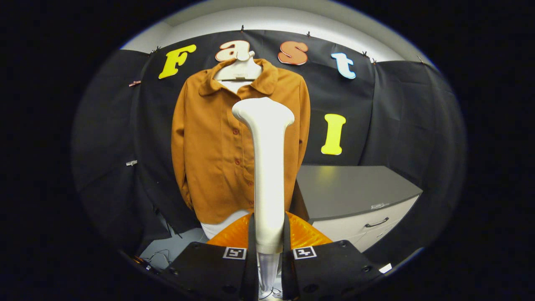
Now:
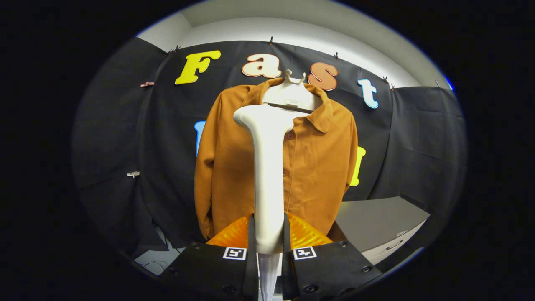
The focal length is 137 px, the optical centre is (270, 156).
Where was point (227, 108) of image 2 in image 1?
[190, 90]
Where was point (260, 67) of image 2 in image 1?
[231, 53]
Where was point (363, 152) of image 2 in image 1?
[343, 120]
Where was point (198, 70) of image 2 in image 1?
[177, 64]
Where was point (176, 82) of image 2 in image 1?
[160, 76]
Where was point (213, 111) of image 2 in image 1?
[181, 94]
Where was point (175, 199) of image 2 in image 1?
[170, 180]
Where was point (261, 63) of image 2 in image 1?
[232, 49]
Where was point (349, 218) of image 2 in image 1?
[315, 179]
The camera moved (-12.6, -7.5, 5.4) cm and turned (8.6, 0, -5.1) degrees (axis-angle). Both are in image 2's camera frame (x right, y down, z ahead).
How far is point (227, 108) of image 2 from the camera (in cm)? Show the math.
In image 1: (190, 90)
Lens distortion: too large to triangulate
Depth by eye ≈ 31.9 cm
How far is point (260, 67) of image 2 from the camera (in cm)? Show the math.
In image 1: (231, 53)
Lens distortion: too large to triangulate
Depth by eye ≈ 66.5 cm
